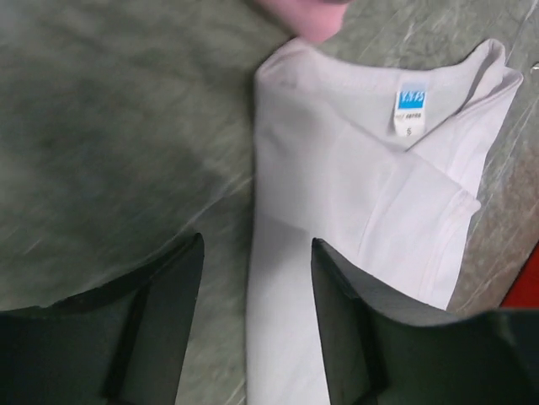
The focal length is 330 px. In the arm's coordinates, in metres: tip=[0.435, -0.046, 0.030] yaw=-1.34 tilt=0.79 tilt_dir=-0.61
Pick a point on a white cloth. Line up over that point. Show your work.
White cloth: pixel (390, 198)
Where the gripper would land: (235, 229)
Gap right in the picture ~ 0.120 m
Gap up in the picture ~ -0.009 m, ignoring height (the point only appears above the landing spot because of the viewpoint)
Picture right, in the arm's axes = (cos(yaw), sin(yaw)) = (cos(-1.34), sin(-1.34)) = (0.229, -0.973)
Picture up, in the arm's axes = (-sin(yaw), cos(yaw)) = (0.973, 0.229)
Move = gap right * picture right + gap up * picture up = 0.120 * (0.229, -0.973) + (-0.009) * (0.973, 0.229) = (0.019, -0.119) m
New position = tip + move = (0.435, -0.046) + (0.019, -0.119) = (0.454, -0.165) m
Length of the move = sqrt(0.019**2 + (-0.119)**2) = 0.121 m
Already lined up (within 0.02 m)? 0.121 >= 0.02, so no
